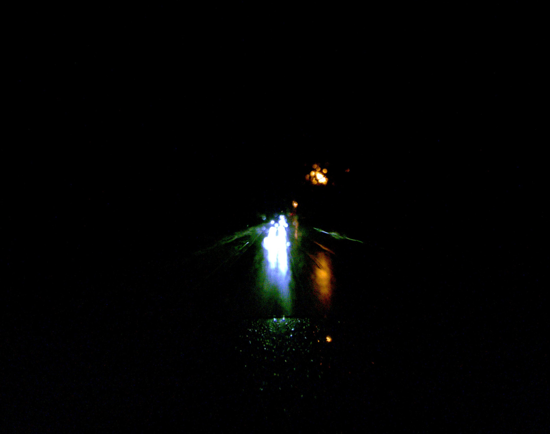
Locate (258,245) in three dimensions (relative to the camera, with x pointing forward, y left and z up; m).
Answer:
(11.92, 1.09, -1.64)

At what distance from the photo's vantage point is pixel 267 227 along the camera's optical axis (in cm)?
3084

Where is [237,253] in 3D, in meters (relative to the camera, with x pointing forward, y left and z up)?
(8.97, 1.79, -1.59)

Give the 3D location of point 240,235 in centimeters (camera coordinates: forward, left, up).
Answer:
(1839, 342, -155)

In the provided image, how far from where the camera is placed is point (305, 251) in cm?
954

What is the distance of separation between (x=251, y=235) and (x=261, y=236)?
1.58 metres

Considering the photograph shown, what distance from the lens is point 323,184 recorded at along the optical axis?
1197 inches

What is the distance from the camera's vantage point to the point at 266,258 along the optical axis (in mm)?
8048

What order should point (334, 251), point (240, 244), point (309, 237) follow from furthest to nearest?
1. point (309, 237)
2. point (240, 244)
3. point (334, 251)

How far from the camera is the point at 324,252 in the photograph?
9077 millimetres

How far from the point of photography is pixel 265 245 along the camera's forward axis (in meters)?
11.6

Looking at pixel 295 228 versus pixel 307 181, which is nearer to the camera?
pixel 295 228

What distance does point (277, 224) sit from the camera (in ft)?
109

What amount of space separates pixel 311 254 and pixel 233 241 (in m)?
7.33

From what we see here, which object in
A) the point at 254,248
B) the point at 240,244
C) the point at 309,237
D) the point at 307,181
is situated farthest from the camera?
the point at 307,181

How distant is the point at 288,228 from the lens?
2558cm

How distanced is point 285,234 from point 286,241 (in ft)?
17.8

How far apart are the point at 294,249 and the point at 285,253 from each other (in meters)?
1.22

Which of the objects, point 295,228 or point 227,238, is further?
point 295,228

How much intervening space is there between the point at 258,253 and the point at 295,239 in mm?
5317

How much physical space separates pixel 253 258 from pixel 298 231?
13680mm

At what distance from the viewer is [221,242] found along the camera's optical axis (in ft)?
43.8

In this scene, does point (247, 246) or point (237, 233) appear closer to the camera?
point (247, 246)
